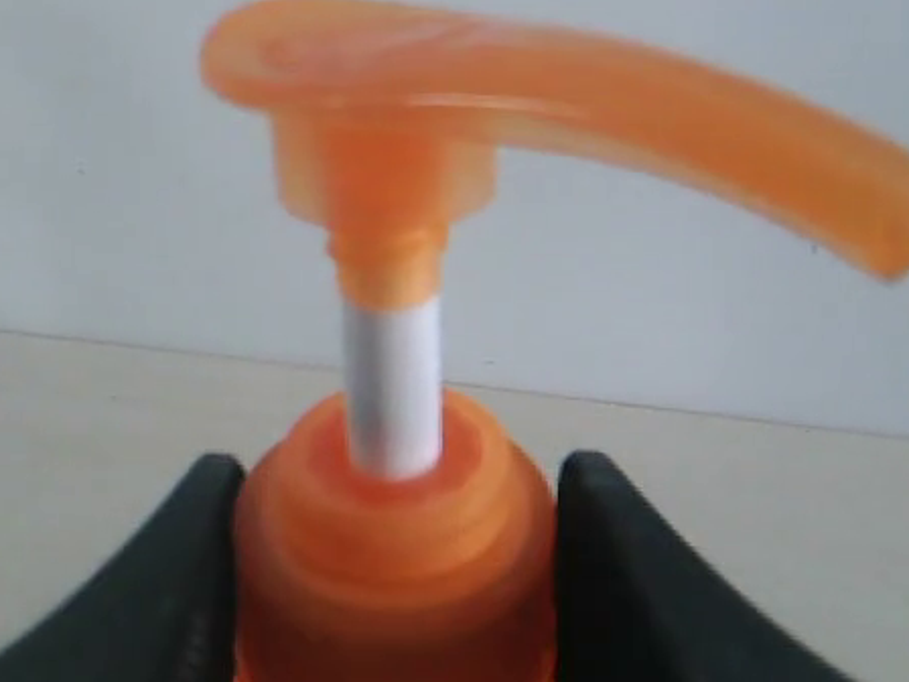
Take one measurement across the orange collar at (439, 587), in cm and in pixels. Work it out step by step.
True size ≈ 3.1 cm
Opposite edges: (241, 591), (551, 585)
Size in the image = √((551 − 241)² + (591 − 585)²) = 310 px
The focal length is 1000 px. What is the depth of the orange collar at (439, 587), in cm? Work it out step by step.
Distance = focal length × true size ÷ size in the image = 1000 × 3.1 ÷ 310 = 10.0 cm
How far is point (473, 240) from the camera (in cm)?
51.0
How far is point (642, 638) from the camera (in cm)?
8.1
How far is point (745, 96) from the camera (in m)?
0.419
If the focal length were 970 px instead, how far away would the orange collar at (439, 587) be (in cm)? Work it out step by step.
Distance = focal length × true size ÷ size in the image = 970 × 3.1 ÷ 310 = 9.7 cm
